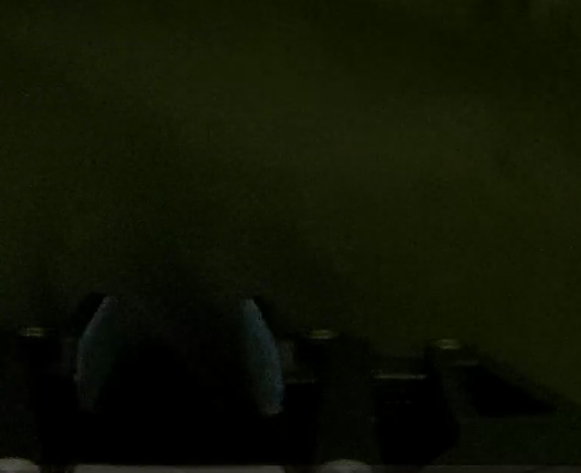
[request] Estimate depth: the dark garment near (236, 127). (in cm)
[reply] Around 18.4 cm.
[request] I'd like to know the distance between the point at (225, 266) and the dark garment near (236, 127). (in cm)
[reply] Somewhere around 4.6 cm.
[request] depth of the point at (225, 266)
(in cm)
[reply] Around 17.5 cm.
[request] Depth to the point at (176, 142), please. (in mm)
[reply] Roughly 183 mm from the viewpoint.
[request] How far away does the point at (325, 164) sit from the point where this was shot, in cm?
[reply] Maybe 18.4 cm.
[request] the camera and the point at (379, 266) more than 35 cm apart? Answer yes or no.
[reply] no
